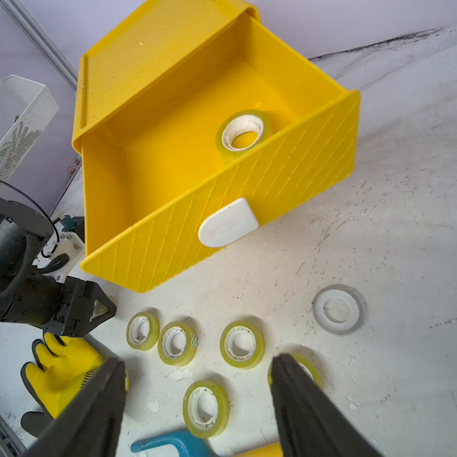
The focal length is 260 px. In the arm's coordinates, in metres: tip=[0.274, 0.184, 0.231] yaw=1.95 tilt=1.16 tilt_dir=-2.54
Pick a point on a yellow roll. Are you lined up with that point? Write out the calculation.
Yellow roll: at (206, 419)
Going straight down, the gripper lands at: (298, 406)
Offset right in the image ≈ -0.097 m
Offset up in the image ≈ -0.010 m
Image right, in the arm's axes = (cos(yaw), sin(yaw)) = (cos(1.95), sin(1.95)) = (-0.370, 0.929)
Image up, in the arm's axes = (-sin(yaw), cos(yaw)) = (-0.929, -0.370)
Move = offset right × image right + offset up × image up = -0.097 × (-0.370, 0.929) + (-0.010) × (-0.929, -0.370) = (0.045, -0.086) m
New position = tip + move = (0.274, 0.184) + (0.045, -0.086) = (0.319, 0.098) m
Length of the move = √(0.045² + (-0.086)²) = 0.097 m
Lined up (within 0.02 m)? 0.097 ≥ 0.02, so no
